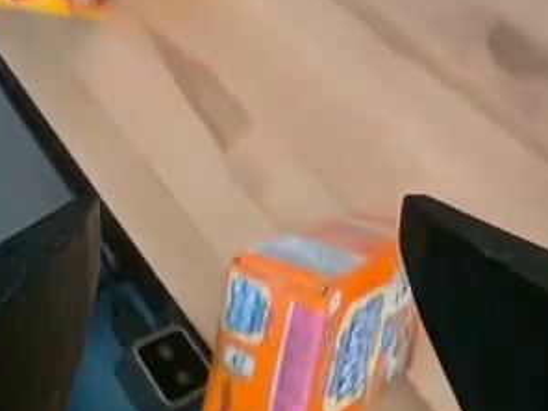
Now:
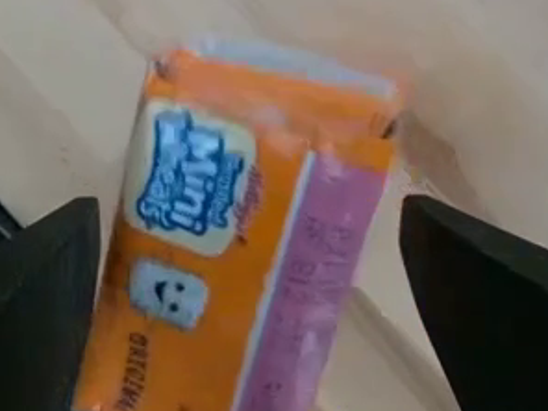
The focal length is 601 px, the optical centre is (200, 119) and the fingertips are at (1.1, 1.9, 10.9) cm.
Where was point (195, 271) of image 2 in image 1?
[251, 348]
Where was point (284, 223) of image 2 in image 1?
[283, 332]
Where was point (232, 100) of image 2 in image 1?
[263, 274]
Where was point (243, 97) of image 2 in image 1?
[269, 271]
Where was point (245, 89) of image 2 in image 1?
[271, 267]
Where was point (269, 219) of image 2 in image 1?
[277, 330]
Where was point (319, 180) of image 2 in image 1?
[296, 314]
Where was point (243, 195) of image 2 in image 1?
[266, 318]
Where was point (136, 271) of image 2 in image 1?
[228, 347]
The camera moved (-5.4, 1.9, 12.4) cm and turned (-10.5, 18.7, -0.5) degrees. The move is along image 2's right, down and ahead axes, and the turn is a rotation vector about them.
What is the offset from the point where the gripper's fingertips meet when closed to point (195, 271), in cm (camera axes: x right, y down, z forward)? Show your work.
Match in image 1: (251, 348)
Lens distortion: small
Corrected for the turn = (251, 348) rotated by (10.5, -18.7, 0.5) degrees = (52, 232)
Shift in x = 52 - 195 = -143 px
Pixels from centre = 52 - 200 = -148 px
Depth = (focal length · move right - pixels from centre · move ahead) / shift = (601 · (-5.4) - (-148) · 12.4) / (-143) = (-3245.4 - (-1835.2)) / (-143) = -1410.2 / (-143) = 9.9 cm
Right of the camera = (x - centre x) · depth / focal length = (195 - 200) · 9.9 / 601 = -0.1 cm
Down from the camera = (y - centre y) · depth / focal length = (271 - 119) · 9.9 / 601 = 2.5 cm
From the fingertips = (right, down, depth) - fingertips = (-0.1, 2.5, 9.9) - (1.1, 1.9, 10.9) = (-1.2, 0.6, -1.0) cm
Is that point where the fingertips would close? yes
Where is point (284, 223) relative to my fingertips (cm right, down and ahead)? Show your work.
Match in image 1: (283, 332)
Lens distortion: small
Corrected for the turn = (283, 332) rotated by (10.5, -18.7, 0.5) degrees = (84, 215)
Shift in x = 84 - 284 = -200 px
Pixels from centre = 84 - 200 = -116 px
Depth = (focal length · move right - pixels from centre · move ahead) / shift = (601 · (-5.4) - (-116) · 12.4) / (-200) = (-3245.4 - (-1438.4)) / (-200) = -1807 / (-200) = 9.0 cm
Right of the camera = (x - centre x) · depth / focal length = (284 - 200) · 9.0 / 601 = 1.3 cm
Down from the camera = (y - centre y) · depth / focal length = (223 - 119) · 9.0 / 601 = 1.6 cm
From the fingertips = (right, down, depth) - fingertips = (1.3, 1.6, 9.0) - (1.1, 1.9, 10.9) = (0.2, -0.3, -1.9) cm
Is that point where the fingertips would close? yes
